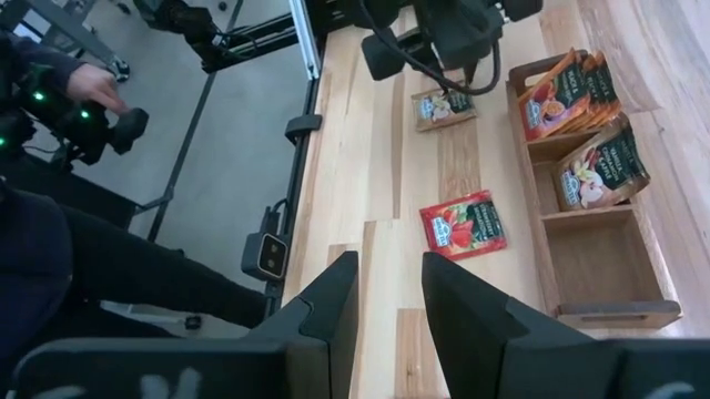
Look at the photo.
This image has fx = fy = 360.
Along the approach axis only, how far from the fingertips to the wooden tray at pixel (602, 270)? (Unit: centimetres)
16.4
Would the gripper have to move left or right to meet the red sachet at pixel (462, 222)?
right
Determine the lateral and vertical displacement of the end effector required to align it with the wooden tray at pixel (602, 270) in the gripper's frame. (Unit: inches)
right 7.7, down 4.1
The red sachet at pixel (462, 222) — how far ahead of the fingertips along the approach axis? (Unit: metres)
0.244
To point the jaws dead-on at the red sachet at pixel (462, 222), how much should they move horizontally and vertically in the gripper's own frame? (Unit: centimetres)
right 9.8, down 9.4
